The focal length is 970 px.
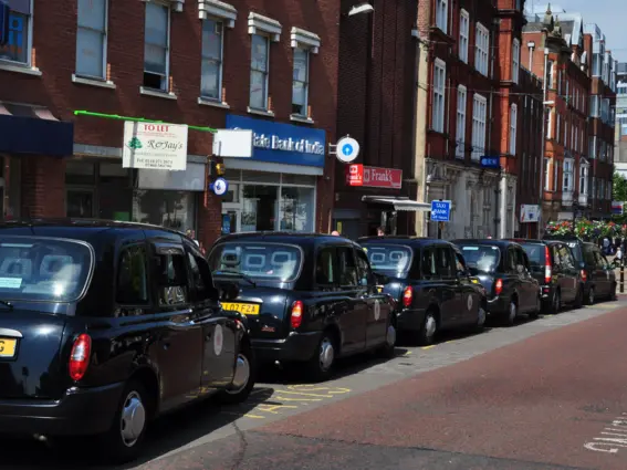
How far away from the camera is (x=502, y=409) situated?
9849mm

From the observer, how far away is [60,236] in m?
7.16

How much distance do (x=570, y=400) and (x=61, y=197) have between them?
34.5 feet

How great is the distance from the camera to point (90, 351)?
661 centimetres

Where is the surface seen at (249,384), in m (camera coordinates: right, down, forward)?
(-0.65, 1.51, 9.86)

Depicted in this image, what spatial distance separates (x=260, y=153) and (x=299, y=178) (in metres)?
2.76

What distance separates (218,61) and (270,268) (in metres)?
11.9

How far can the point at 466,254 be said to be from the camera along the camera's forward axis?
65.7 ft

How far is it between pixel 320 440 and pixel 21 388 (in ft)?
8.73

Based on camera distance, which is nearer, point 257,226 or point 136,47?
point 136,47

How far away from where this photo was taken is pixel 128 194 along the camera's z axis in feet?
64.7

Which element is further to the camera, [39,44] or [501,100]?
[501,100]

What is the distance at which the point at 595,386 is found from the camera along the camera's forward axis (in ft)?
38.1

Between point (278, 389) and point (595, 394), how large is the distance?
360 centimetres

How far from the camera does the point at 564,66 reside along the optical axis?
63.5m

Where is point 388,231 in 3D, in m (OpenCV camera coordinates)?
(2.53, -0.11, 32.70)

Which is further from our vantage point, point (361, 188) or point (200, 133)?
point (361, 188)

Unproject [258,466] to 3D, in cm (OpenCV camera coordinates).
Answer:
(-41, 171, 718)

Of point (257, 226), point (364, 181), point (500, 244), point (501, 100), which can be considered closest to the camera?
point (500, 244)

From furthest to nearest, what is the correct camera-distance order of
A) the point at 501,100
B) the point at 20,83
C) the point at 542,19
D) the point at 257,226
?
the point at 542,19 > the point at 501,100 > the point at 257,226 > the point at 20,83

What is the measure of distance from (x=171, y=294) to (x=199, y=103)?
13.8 meters

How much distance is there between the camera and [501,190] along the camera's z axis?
4766cm

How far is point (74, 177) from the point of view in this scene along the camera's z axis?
1840 centimetres
